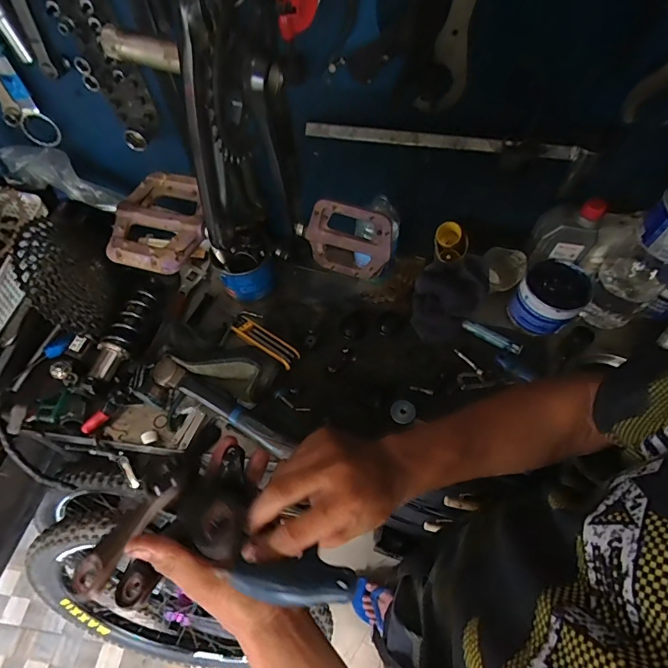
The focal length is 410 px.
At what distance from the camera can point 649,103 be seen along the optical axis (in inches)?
19.57

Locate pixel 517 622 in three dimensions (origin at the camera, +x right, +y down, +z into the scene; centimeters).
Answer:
(12.1, 19.1, 27.4)

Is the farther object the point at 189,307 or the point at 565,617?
the point at 189,307

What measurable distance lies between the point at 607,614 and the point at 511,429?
0.592 ft

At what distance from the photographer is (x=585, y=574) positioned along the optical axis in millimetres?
252

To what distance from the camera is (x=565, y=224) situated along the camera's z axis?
62.7 centimetres

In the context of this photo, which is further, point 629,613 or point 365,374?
point 365,374

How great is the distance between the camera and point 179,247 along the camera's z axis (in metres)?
0.392

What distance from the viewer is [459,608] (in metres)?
0.351

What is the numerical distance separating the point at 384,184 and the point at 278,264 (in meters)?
0.238

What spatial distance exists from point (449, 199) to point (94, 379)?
2.045 ft

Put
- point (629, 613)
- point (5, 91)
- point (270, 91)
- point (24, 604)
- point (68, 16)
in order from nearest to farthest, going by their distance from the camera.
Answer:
point (629, 613), point (270, 91), point (68, 16), point (5, 91), point (24, 604)

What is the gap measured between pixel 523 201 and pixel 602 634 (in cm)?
60.1

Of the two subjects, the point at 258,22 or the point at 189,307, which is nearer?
the point at 258,22

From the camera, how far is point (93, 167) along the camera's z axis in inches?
28.47

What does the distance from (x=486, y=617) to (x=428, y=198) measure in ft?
1.896

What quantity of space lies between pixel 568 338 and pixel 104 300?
0.748m

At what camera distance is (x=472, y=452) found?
0.384 m

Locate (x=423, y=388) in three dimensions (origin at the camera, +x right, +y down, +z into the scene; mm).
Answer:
(141, 86, 652)

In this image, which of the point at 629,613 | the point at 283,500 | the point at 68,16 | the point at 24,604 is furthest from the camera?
the point at 24,604

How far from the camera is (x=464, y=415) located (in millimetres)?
406

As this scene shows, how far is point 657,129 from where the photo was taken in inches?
20.49

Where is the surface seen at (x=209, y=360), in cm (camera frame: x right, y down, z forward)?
(-19.5, 4.2, 65.3)
